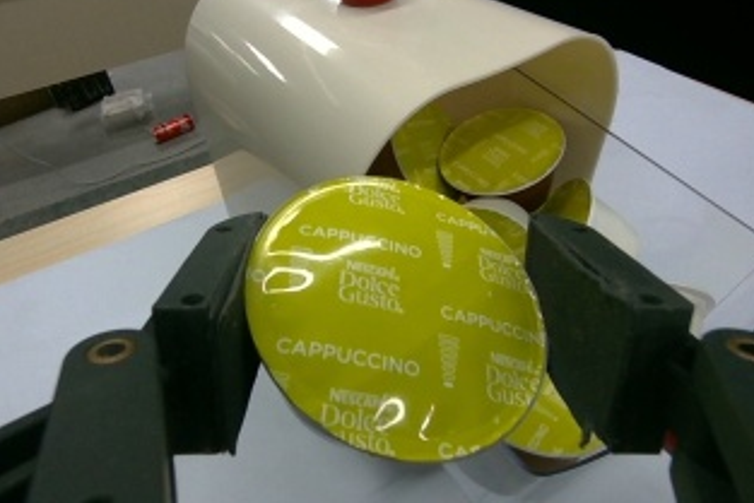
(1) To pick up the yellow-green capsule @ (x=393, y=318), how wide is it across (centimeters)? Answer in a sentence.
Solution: In reality, the yellow-green capsule @ (x=393, y=318) is 5 cm wide.
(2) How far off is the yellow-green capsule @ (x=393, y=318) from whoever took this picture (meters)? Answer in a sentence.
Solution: The estimated depth of the yellow-green capsule @ (x=393, y=318) from the camera is 0.09 m.
